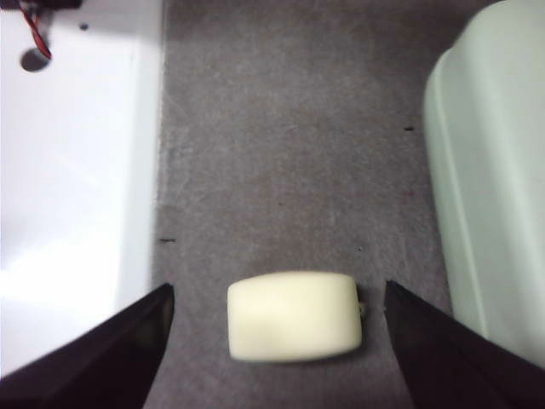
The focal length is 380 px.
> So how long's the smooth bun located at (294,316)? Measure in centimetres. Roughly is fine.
6
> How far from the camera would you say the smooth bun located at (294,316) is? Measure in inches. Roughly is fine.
6
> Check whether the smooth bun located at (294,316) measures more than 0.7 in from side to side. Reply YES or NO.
YES
